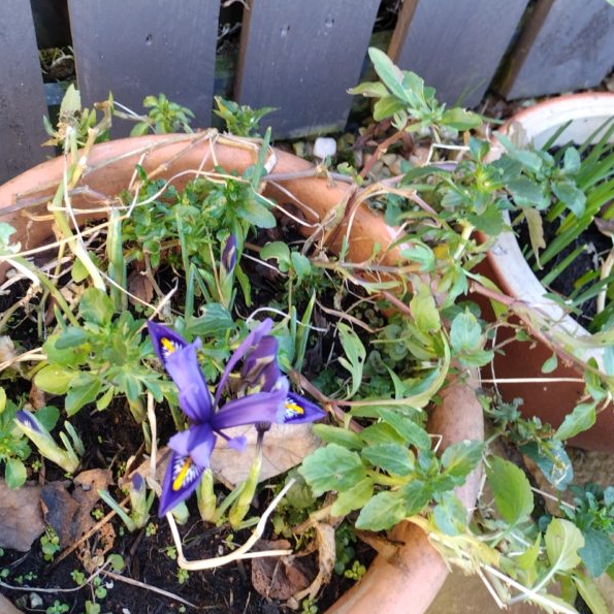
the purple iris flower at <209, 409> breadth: 79 mm
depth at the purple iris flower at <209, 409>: 523 mm
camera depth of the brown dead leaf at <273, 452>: 596 mm
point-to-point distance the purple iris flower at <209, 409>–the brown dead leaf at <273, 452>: 86 mm
